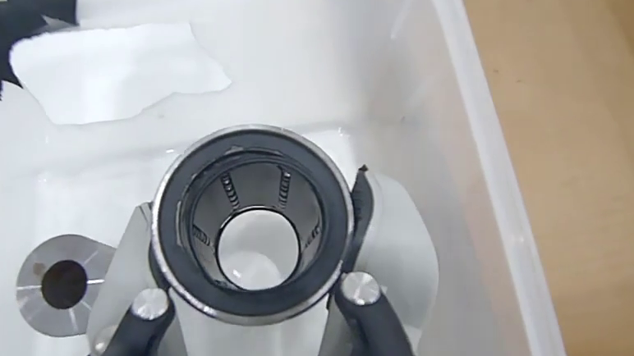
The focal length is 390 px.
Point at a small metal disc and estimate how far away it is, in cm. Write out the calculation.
Position in the image: (62, 275)
Edge pixels: (41, 332), (76, 236)
Span in pixels = sqrt((76 - 41)**2 + (332 - 236)**2) = 102 px
Actual span ~ 3.7 cm
Distance from the camera = focal length * actual span / span in pixels = 390 * 3.7 / 102 = 14.1 cm
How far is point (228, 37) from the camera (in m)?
0.14
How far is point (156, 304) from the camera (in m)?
0.09
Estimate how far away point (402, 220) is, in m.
0.10
